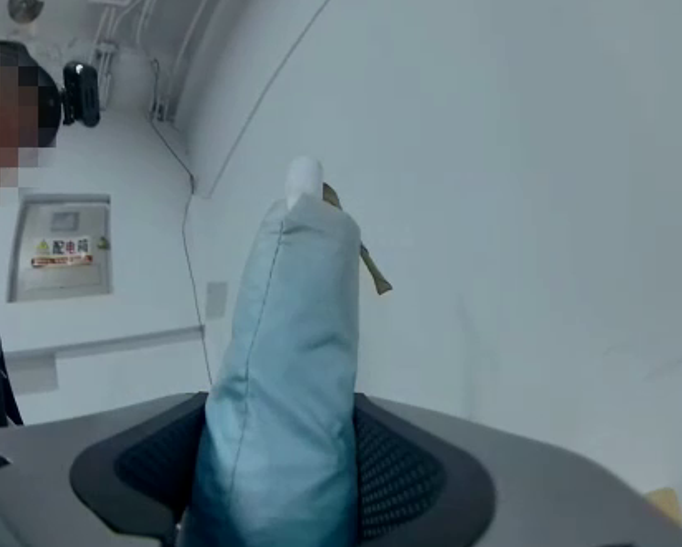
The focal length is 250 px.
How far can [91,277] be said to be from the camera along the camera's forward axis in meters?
0.74

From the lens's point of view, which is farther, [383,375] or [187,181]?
[187,181]

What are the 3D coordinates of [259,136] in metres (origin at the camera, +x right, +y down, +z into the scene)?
(-0.289, -0.519, 0.841)

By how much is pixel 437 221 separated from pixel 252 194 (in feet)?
2.22

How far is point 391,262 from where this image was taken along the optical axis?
1.879ft

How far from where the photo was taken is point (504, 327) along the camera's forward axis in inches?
17.22

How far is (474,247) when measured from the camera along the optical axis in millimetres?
465

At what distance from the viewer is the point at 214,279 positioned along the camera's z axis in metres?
1.05

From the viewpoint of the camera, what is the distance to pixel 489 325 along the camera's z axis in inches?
17.89

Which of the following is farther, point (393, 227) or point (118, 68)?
point (118, 68)

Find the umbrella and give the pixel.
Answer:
[277, 401]

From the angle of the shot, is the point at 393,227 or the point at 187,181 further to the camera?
the point at 187,181

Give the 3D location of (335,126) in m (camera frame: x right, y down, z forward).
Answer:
(-0.003, -0.397, 0.634)

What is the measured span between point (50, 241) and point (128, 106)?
110.3 cm

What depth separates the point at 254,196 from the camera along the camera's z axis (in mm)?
875

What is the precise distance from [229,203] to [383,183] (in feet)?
2.37

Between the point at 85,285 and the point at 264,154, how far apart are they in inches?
36.63

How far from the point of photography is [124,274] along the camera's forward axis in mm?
841
